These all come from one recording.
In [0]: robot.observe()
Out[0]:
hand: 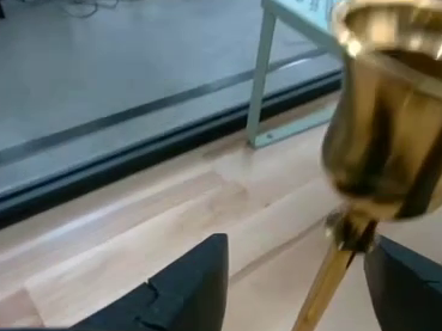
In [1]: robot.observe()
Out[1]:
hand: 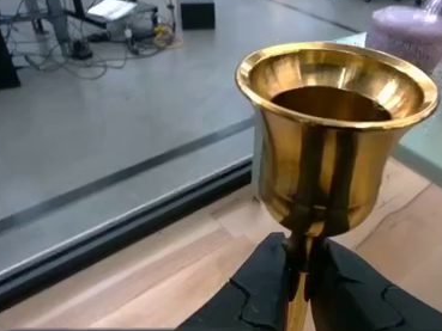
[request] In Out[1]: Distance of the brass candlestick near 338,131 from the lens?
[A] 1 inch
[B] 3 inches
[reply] [B] 3 inches
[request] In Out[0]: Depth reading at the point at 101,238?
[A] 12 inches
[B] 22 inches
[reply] [A] 12 inches
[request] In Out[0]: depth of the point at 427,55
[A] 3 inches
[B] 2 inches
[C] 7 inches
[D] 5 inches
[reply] [A] 3 inches
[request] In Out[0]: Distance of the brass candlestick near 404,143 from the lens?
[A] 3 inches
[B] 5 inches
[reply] [A] 3 inches
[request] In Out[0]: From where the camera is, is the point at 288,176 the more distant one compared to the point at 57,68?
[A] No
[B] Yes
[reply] [A] No
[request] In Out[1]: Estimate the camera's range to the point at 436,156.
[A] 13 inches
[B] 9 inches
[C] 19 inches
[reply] [B] 9 inches
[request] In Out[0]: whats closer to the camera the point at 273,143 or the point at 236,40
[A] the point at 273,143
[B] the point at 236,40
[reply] [A] the point at 273,143
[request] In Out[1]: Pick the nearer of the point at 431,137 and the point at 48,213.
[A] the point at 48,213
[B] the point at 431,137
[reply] [B] the point at 431,137
